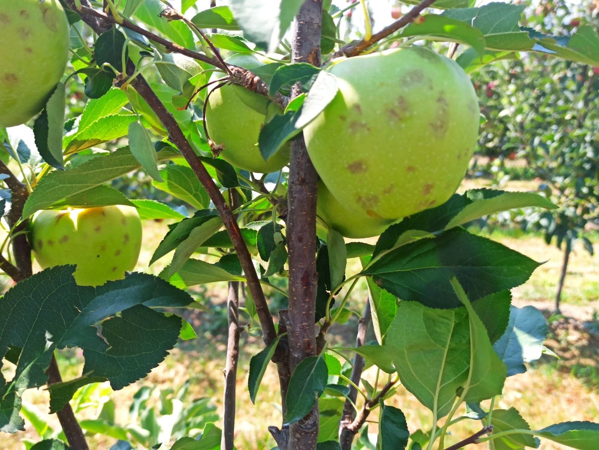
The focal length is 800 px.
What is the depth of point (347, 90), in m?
0.32
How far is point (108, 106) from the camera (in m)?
0.53
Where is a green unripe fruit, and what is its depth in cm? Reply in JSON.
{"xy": [395, 132], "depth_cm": 31.9}
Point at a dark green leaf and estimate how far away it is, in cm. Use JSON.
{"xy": [447, 263], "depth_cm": 36.3}
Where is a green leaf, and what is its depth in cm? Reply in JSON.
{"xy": [450, 212], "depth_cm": 36.8}
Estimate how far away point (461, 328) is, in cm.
39.5
